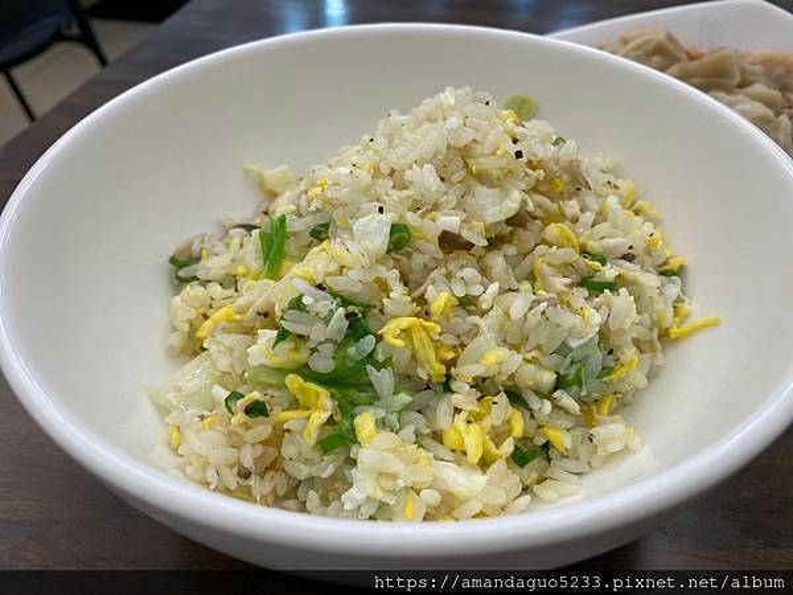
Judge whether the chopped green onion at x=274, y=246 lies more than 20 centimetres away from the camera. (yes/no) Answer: Yes
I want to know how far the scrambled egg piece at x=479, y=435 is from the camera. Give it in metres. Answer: About 0.284 metres from the camera.
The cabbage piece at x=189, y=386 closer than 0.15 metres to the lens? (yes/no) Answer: No
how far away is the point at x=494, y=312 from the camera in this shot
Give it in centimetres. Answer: It's roughly 30.1 centimetres from the lens.
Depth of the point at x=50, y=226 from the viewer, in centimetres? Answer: About 31.6 centimetres from the camera.
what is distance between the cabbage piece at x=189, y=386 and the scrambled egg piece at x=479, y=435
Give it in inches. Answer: ~3.2 inches
